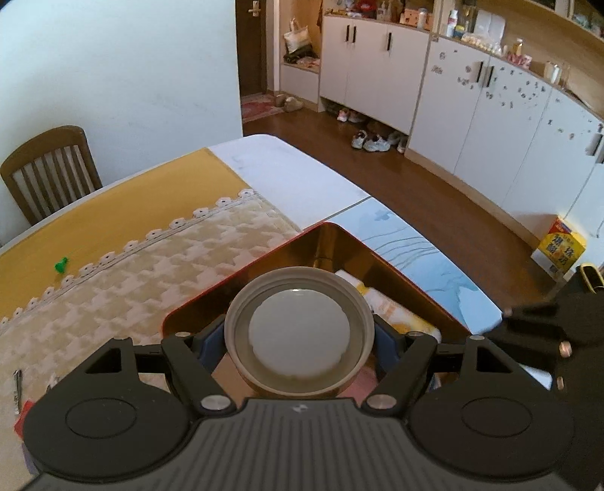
> Depth-wise, the spot at column 289, row 283 or the spot at column 122, row 134: which comes first?
The spot at column 289, row 283 is nearer the lens.
> Depth-wise, the spot at column 133, row 77 or the spot at column 85, row 324: which comes first?
The spot at column 85, row 324 is nearer the lens.
> Depth-wise, the spot at column 119, row 118 or the spot at column 392, row 82: which comes first?
The spot at column 119, row 118 is nearer the lens.
> Distance of the spot at column 520, row 156 from camera < 200 centimetres? Answer yes or no.
Yes
